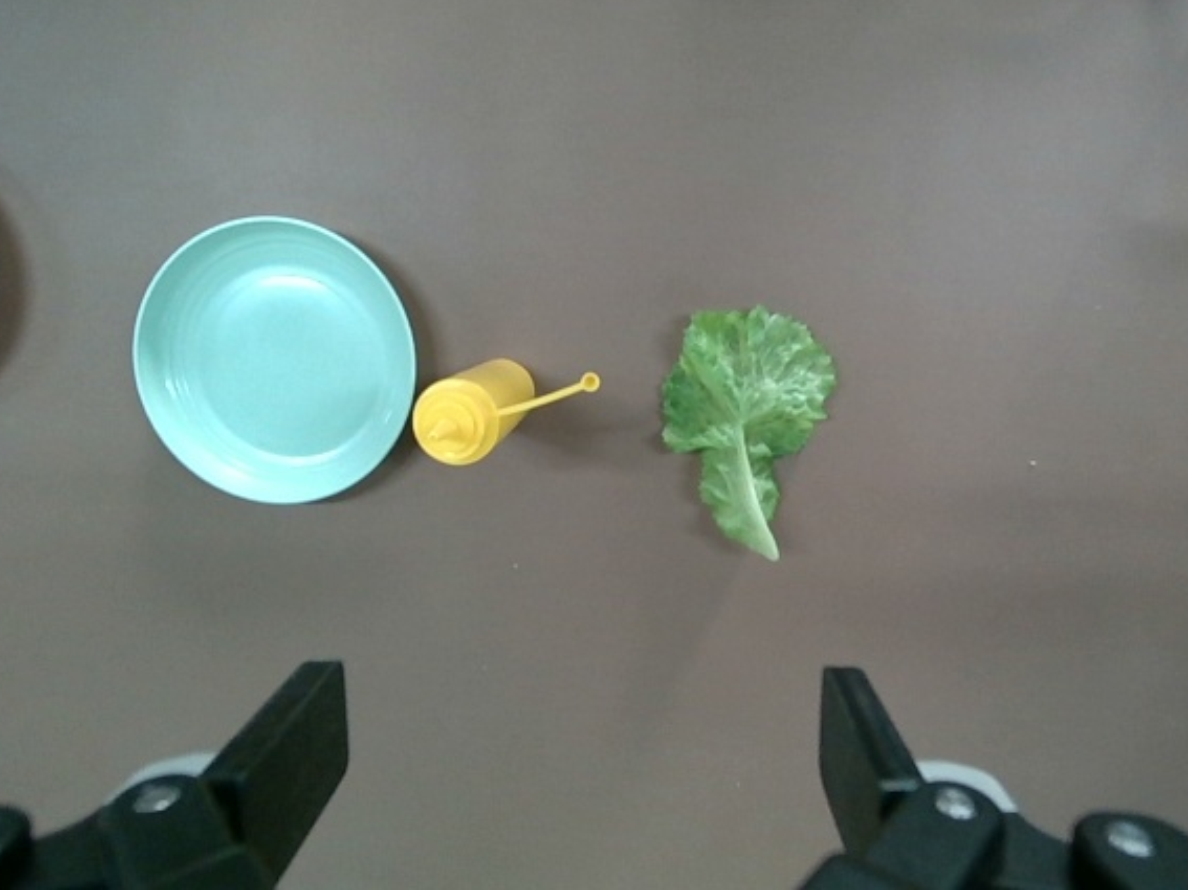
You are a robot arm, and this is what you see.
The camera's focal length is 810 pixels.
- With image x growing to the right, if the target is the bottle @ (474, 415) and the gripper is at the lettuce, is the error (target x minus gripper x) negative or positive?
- Negative
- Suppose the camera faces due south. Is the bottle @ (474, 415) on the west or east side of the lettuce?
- East
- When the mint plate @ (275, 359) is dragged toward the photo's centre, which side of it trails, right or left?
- Left
